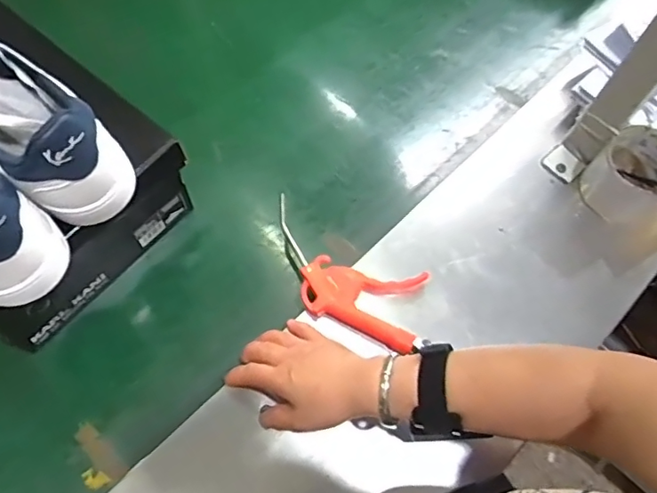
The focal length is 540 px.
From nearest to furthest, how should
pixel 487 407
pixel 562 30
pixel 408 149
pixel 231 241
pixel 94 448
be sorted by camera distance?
pixel 487 407, pixel 94 448, pixel 231 241, pixel 408 149, pixel 562 30

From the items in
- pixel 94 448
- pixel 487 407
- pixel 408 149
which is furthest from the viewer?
pixel 408 149

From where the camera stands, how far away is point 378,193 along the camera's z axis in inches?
24.69

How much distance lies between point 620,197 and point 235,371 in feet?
1.44

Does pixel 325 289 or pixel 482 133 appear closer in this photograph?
pixel 325 289

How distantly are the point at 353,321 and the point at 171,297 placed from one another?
0.20 meters

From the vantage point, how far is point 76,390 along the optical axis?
53.2 centimetres

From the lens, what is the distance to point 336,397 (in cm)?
43.6

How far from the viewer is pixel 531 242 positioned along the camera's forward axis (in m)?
0.60

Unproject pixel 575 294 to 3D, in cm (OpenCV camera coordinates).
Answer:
(26.9, 5.3, 58.9)

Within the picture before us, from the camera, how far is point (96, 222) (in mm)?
468

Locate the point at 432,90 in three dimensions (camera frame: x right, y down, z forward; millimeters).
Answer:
(135, -203, 705)

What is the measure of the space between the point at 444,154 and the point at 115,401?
0.46 m

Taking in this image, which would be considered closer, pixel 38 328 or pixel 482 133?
pixel 38 328

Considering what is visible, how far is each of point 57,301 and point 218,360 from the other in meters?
0.17

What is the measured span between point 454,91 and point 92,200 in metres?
0.47

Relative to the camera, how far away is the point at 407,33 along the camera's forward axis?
29.69 inches

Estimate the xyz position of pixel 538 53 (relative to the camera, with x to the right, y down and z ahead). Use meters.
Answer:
(0.291, -0.267, 0.753)

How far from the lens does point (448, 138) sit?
2.213 feet

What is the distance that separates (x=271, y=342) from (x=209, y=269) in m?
0.13

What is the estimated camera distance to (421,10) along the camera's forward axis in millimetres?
765

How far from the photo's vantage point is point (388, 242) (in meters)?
0.61

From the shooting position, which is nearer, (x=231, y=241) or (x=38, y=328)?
(x=38, y=328)
